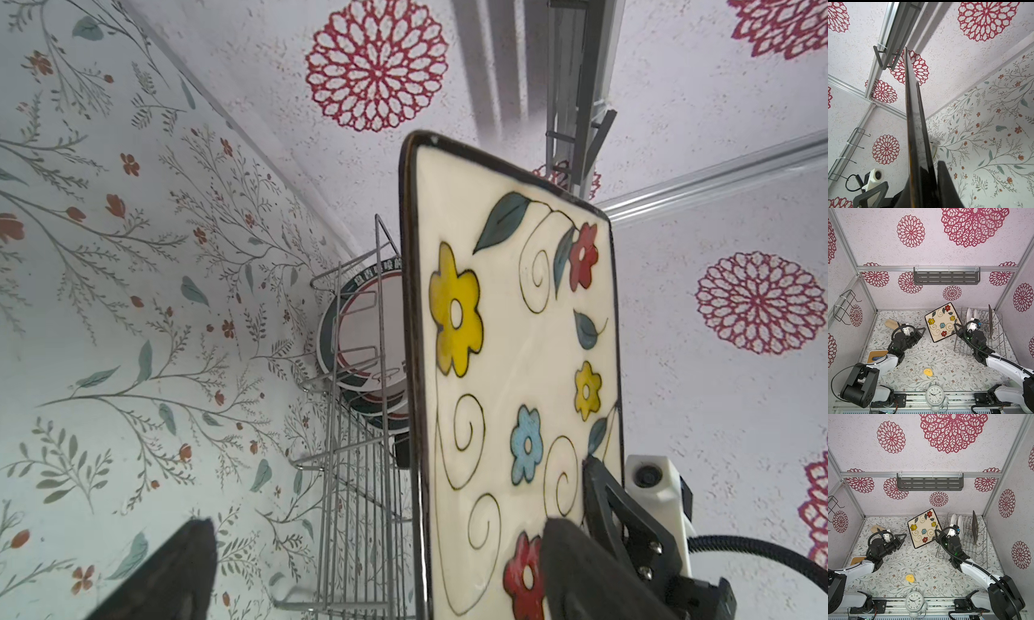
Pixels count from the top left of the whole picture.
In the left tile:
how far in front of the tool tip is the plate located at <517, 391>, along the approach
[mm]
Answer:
93 millimeters.
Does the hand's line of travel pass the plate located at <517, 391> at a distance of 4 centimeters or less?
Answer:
No.
